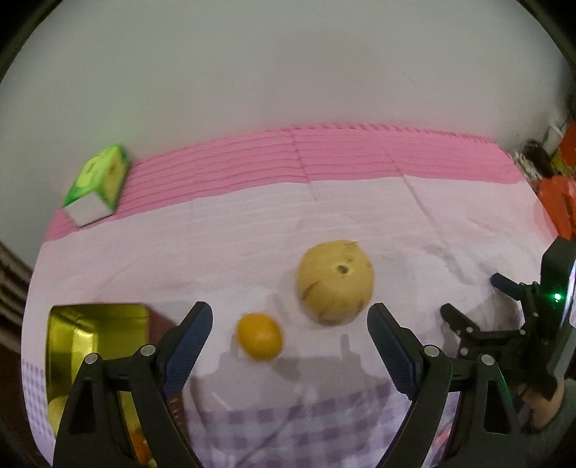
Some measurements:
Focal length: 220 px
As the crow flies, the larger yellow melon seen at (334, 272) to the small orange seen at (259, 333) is 72 millimeters.
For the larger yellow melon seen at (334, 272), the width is 62 millimeters.
